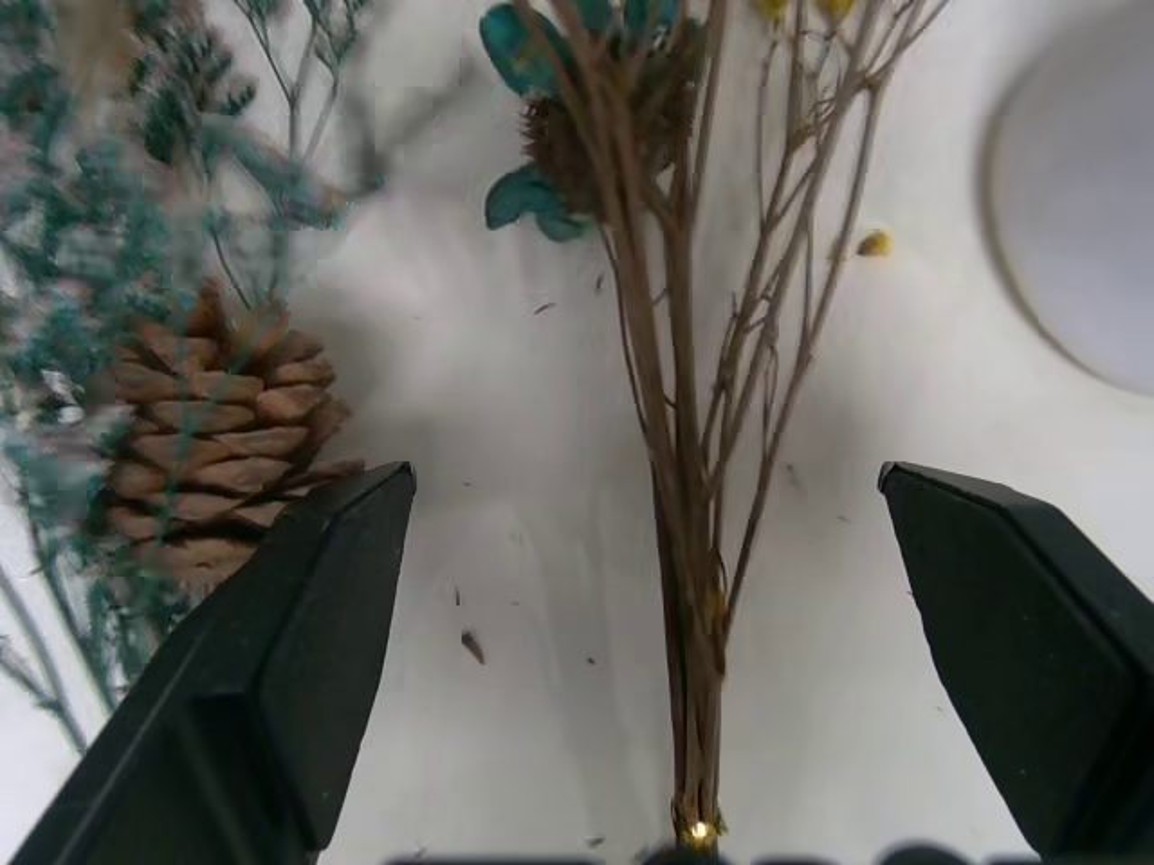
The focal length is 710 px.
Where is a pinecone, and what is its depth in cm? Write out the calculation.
Location: (238, 413)
Edges: (106, 512), (318, 342)
Apparent size = sqrt((318 - 106)^2 + (512 - 342)^2) = 272 px
Real size ≈ 4.1 cm
Distance = focal length * real size / apparent size = 710 * 4.1 / 272 = 10.7 cm
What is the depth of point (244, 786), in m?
0.062
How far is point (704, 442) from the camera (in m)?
0.137
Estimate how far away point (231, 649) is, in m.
0.062
